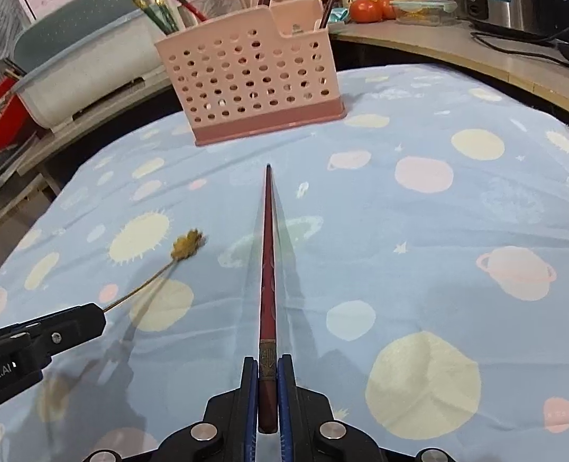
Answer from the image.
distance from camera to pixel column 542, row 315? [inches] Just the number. 5.1
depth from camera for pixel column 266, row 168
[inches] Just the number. 11.7
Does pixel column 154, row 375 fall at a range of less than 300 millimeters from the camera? Yes.
